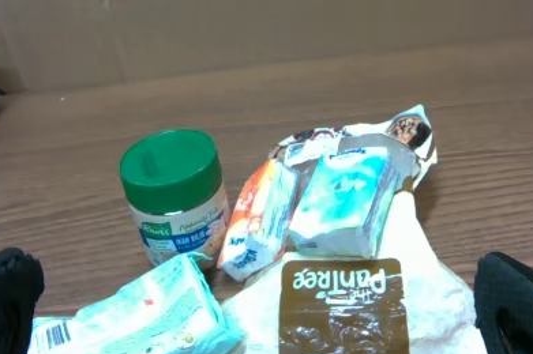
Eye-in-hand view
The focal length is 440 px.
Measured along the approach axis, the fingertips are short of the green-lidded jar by 0.17 m.
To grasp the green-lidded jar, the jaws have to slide left.
